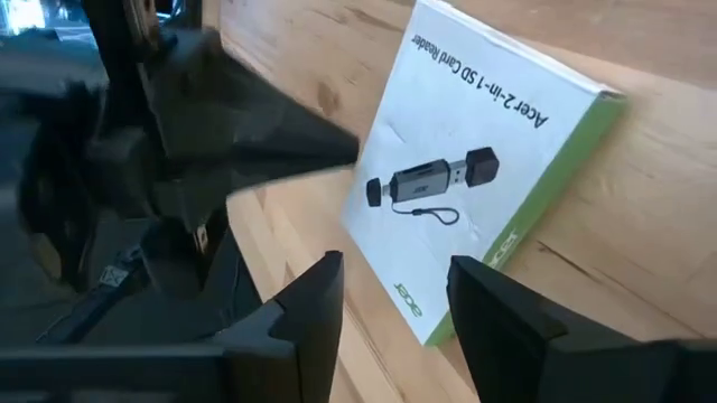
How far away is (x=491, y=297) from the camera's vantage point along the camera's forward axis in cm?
7.6

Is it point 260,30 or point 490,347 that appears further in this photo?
point 260,30

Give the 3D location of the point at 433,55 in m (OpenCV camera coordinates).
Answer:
(0.027, -0.059, 0.144)

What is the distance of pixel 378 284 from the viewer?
20.9 cm

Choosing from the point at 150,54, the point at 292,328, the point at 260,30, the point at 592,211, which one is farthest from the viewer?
the point at 260,30

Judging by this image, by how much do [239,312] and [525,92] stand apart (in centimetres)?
37.3

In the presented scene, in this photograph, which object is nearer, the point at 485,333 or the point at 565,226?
the point at 485,333

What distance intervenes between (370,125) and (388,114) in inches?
1.29

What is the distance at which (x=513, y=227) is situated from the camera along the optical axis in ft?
0.408

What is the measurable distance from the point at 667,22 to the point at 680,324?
77 millimetres

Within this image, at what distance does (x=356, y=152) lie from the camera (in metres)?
0.162

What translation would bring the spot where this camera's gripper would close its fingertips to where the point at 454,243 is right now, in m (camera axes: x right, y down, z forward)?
(0.024, -0.002, 0.034)

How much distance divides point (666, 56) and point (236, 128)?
0.458 ft

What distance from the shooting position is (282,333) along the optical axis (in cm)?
6.1

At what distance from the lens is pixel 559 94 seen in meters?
0.105

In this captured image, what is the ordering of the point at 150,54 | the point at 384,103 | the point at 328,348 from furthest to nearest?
the point at 384,103 > the point at 150,54 > the point at 328,348

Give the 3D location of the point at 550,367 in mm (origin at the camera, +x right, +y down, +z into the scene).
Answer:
(29, 26, 57)

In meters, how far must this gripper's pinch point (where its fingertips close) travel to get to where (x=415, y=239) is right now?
0.056

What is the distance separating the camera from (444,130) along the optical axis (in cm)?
14.2

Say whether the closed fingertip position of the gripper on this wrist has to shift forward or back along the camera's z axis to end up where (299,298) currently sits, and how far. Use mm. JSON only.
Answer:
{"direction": "back", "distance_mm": 35}

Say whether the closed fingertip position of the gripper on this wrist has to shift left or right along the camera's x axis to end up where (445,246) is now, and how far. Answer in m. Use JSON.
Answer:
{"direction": "right", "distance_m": 0.022}

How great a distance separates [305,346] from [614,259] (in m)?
0.093

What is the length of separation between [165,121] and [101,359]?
0.126 meters

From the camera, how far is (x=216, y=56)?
0.456 ft

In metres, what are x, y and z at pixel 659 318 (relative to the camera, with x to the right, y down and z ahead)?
(0.079, 0.031, 0.096)

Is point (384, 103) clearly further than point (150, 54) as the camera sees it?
Yes

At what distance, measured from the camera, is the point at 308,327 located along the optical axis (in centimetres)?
6.6
